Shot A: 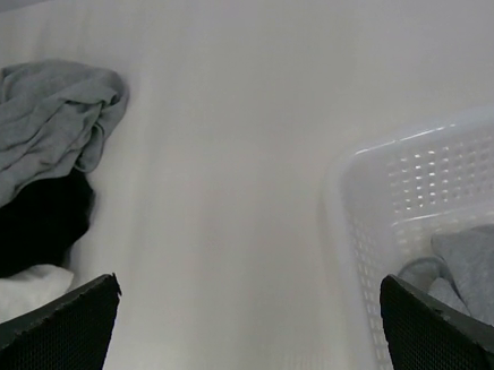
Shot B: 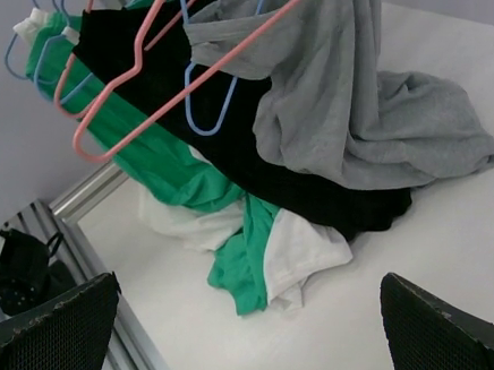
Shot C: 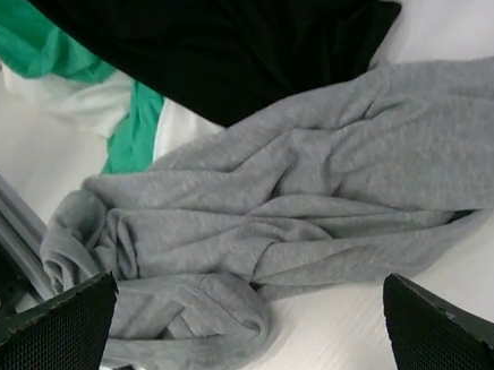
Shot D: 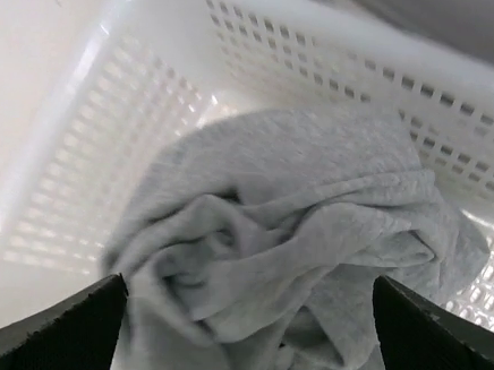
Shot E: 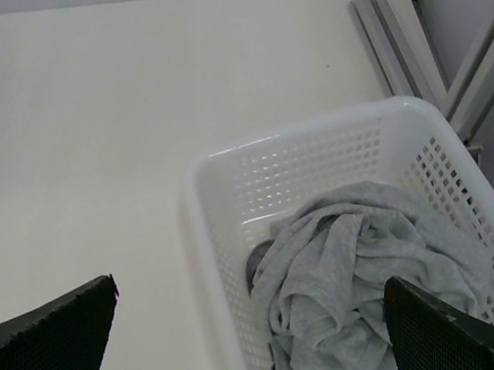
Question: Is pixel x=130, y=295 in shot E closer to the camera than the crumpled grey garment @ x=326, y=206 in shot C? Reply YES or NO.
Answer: NO

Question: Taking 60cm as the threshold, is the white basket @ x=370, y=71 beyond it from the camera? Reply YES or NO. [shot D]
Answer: NO

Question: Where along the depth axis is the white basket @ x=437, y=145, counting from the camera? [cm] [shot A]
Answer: 34.0

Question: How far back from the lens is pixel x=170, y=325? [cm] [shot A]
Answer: 44.9

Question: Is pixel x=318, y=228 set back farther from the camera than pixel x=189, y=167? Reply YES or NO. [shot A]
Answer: NO

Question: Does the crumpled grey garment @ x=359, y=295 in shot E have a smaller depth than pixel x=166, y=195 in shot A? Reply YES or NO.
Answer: YES

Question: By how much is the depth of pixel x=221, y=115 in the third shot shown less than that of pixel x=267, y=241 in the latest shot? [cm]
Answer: 12.4

